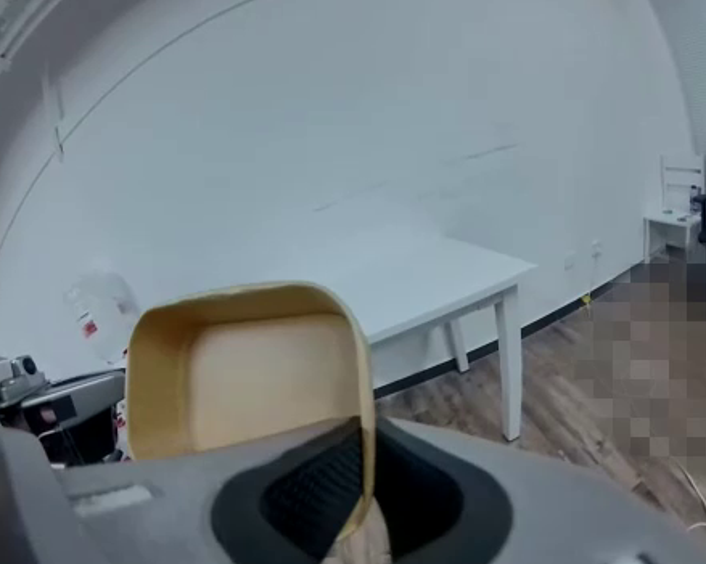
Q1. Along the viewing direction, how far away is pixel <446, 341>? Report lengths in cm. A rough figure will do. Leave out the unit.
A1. 130

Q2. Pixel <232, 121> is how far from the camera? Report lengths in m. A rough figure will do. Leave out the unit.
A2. 0.92

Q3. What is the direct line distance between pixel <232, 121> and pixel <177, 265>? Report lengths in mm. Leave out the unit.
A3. 721

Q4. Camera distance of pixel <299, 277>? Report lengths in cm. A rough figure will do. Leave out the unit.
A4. 112

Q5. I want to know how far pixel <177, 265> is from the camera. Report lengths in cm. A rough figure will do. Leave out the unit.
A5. 106

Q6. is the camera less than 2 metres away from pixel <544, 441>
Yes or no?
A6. yes

